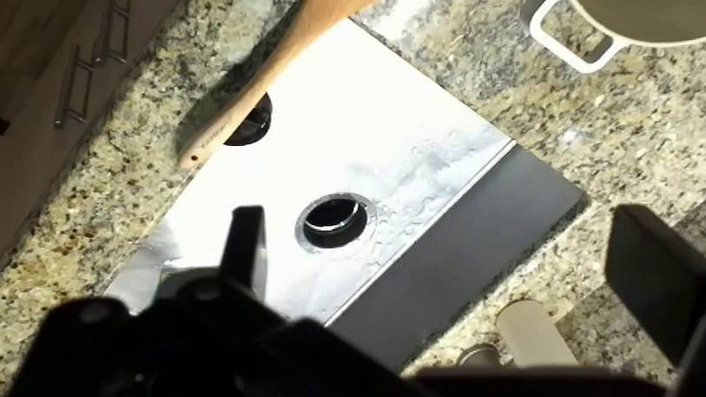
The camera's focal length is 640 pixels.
(1) Is the camera more than 74 mm away from point (661,274)?
Solution: Yes.
(2) Is the camera more than 300 mm away from point (267,29)?
Solution: Yes.
(3) Is the camera more than 1000 mm away from point (316,134)?
Solution: No.
(4) Is the camera more than 300 mm away from point (293,2)?
Solution: Yes.
(5) Is the camera more than 300 mm away from point (221,197)?
Solution: Yes.
(6) Is the camera more than 700 mm away from point (83,205)?
Solution: No.
(7) In the actual world, point (316,134) is how far from point (661,274)?
Solution: Approx. 633 mm.
